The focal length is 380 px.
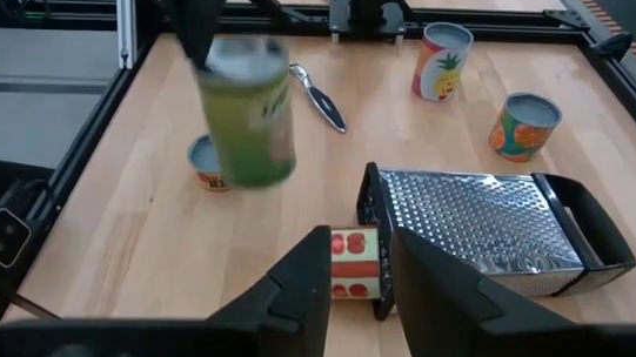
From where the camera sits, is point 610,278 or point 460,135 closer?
point 610,278

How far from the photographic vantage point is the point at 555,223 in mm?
341

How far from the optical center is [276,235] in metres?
0.394

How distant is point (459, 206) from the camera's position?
0.339 metres

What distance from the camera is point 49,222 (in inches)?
15.87

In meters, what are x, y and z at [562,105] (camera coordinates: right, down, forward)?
(0.351, -0.105, 0.537)

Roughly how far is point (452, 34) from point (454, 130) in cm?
13.1

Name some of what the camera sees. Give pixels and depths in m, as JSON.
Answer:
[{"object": "carried can", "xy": [248, 110], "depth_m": 0.259}]

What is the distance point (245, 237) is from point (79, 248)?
0.540 feet

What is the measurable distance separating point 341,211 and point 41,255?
302 mm

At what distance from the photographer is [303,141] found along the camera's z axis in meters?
0.484

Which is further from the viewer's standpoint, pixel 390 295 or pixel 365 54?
pixel 365 54

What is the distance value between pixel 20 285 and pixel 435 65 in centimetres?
51.7

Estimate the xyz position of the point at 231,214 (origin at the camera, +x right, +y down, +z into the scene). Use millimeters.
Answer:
(-93, 38, 410)

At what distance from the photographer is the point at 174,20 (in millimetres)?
257

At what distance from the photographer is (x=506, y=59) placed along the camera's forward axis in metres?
0.610

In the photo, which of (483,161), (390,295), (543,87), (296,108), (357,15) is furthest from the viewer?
(357,15)

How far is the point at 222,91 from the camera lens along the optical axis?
9.88 inches
